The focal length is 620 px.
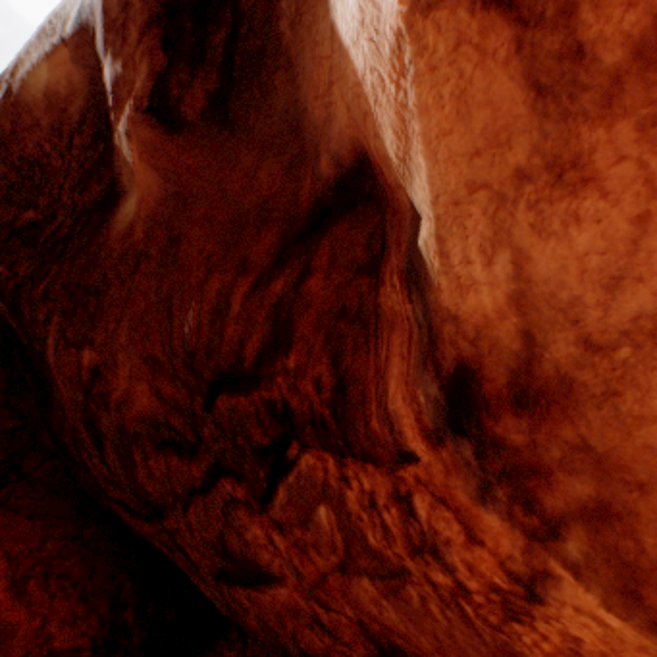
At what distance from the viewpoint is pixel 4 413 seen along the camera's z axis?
12.4m

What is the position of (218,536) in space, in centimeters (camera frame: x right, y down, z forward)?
(-132, 259, 775)

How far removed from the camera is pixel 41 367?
469 inches

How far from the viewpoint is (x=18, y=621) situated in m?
10.1

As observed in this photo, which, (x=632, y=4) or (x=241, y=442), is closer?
(x=632, y=4)

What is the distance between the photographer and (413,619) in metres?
5.45

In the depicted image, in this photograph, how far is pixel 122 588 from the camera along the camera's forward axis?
449 inches

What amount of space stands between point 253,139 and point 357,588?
185 inches

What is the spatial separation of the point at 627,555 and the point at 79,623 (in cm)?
983

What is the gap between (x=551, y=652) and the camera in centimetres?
458

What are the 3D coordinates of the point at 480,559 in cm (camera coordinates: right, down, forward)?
(115, 173, 446)

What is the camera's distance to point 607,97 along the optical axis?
3036 mm

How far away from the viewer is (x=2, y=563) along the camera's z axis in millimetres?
10602

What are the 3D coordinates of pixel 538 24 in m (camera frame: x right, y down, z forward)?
(1.13, -1.62, 3.24)

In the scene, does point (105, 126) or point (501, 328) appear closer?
point (501, 328)

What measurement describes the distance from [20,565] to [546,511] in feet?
32.3

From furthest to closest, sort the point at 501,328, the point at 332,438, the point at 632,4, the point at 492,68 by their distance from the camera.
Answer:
the point at 332,438 > the point at 501,328 > the point at 492,68 > the point at 632,4

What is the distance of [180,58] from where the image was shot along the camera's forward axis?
7192 millimetres

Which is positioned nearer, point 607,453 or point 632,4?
point 632,4

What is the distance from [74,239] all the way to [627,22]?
8.89 m

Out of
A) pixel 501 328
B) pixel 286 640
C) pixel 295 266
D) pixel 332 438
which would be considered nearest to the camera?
pixel 501 328

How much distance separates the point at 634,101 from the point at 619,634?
3396 mm

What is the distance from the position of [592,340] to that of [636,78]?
1.36 metres
